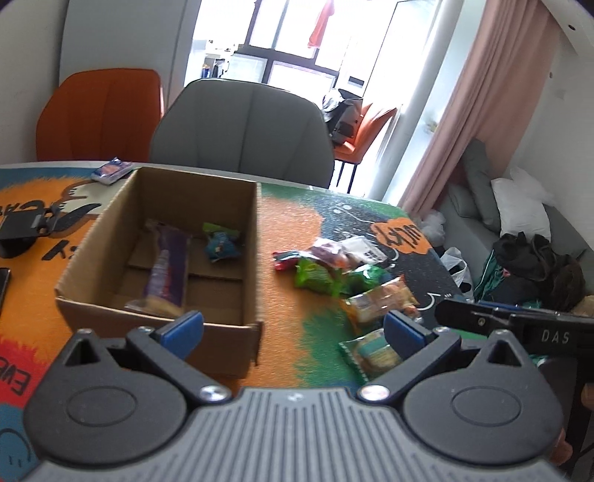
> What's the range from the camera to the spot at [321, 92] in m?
From the viewpoint of this photo, the spot at [321, 92] is 2.835 m away.
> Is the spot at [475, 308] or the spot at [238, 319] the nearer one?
From the camera's viewpoint, the closer of the spot at [475, 308] and the spot at [238, 319] is the spot at [475, 308].
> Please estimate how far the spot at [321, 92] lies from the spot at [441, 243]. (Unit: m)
The spot at [321, 92] and the spot at [441, 243] are 2.197 m apart.
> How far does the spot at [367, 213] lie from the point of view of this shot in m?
Along the camera's viewing axis, the spot at [367, 213] is 0.560 m out.
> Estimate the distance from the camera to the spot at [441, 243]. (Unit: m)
The spot at [441, 243] sits 1.804 m from the camera.
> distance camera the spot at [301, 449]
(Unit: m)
Measured from the camera, the spot at [301, 449] is 0.044 m away.
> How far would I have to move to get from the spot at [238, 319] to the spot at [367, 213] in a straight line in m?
Measured point to point, the spot at [238, 319] and the spot at [367, 213] are 0.382 m apart.
